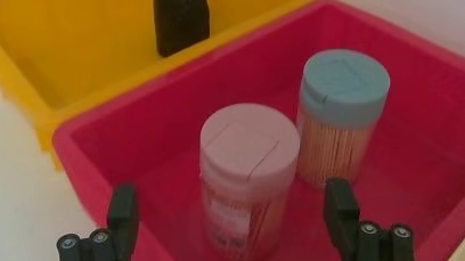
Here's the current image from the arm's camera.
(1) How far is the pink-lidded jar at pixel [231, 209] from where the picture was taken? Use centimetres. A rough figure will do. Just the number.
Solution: 23
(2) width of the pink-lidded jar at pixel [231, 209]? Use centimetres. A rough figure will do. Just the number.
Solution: 4
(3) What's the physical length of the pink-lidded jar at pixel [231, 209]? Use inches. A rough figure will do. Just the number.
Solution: 4
